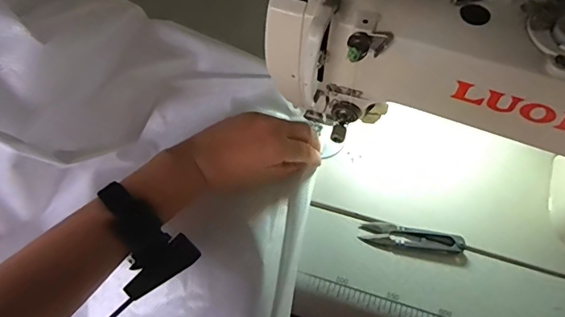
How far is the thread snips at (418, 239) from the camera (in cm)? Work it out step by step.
Edge pixels: (360, 229), (465, 243)
True span ≈ 10.9 cm
Span in pixels = √((465 − 360)² + (243 − 229)²) = 106 px
Focal length ≈ 460 px
Depth = focal length × true span / span in pixels = 460 × 10.9 / 106 = 47.3 cm
